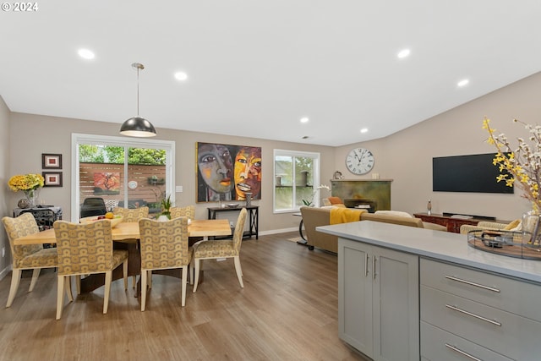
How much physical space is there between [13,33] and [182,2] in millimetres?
1728

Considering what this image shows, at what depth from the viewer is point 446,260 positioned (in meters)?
1.39

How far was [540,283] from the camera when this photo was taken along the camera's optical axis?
1081mm

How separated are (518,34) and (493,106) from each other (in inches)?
77.8

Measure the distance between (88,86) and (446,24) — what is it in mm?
4543

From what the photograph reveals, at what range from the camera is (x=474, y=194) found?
194 inches

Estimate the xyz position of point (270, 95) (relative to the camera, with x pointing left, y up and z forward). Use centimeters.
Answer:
(1, 141, 417)

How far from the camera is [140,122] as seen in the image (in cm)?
282

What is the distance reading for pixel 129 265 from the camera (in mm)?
3166

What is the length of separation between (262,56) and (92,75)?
7.15 feet

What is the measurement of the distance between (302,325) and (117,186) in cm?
416

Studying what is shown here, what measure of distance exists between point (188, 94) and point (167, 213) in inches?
74.6

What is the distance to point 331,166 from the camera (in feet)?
25.1

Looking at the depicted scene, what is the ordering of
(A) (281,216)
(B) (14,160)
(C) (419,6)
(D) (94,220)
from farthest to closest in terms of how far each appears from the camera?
1. (A) (281,216)
2. (B) (14,160)
3. (D) (94,220)
4. (C) (419,6)

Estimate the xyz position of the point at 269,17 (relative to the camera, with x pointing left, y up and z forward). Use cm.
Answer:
(1, 160, 245)

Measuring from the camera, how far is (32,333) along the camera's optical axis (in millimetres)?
2203

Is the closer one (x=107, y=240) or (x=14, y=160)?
(x=107, y=240)

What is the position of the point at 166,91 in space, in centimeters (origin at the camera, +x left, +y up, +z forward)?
(155, 133, 374)

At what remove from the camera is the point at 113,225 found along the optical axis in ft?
10.0

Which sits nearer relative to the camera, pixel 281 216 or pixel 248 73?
pixel 248 73

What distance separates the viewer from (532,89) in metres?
4.20

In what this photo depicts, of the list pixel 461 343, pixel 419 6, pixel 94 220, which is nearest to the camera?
pixel 461 343

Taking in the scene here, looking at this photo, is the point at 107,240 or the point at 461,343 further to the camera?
the point at 107,240
